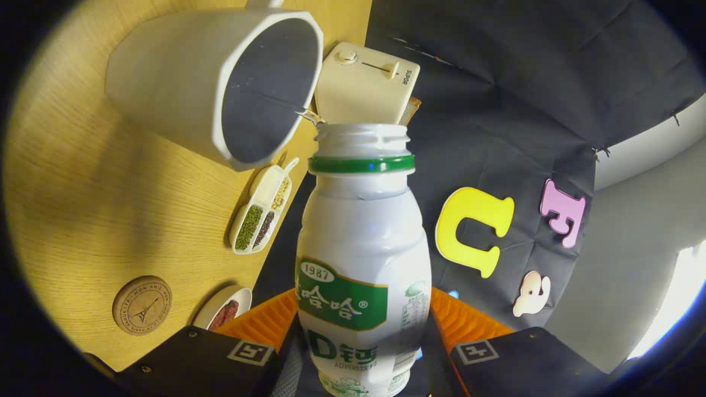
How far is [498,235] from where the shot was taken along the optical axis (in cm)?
84.1

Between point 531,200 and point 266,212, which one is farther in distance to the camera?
point 531,200

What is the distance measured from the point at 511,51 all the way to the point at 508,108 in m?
0.327

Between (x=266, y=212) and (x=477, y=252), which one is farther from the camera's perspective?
(x=477, y=252)

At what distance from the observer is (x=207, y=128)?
9.1 cm

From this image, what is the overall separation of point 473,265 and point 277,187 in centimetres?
74.7

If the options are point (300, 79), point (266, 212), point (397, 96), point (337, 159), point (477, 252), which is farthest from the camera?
point (477, 252)

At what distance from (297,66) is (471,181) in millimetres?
853

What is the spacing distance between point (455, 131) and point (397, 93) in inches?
24.26

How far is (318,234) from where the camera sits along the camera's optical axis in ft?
0.262

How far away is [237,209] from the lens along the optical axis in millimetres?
371

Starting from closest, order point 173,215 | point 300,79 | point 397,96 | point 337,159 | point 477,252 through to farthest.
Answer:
point 337,159, point 300,79, point 173,215, point 397,96, point 477,252

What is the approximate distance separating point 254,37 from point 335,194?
0.083 metres

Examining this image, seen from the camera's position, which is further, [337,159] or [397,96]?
[397,96]

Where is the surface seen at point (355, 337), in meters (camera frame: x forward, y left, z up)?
(0.078, 0.000, -0.059)

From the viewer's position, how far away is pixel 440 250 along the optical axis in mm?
799

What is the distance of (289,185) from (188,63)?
1.552 feet

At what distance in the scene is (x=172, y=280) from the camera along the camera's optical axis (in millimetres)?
239

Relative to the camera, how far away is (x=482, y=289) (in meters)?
0.800

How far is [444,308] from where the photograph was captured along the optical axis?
102mm

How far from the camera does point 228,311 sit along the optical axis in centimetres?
39.3

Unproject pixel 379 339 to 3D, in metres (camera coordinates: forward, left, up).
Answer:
(0.078, -0.009, -0.060)

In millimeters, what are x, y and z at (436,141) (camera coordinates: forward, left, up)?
(856, -305, 239)
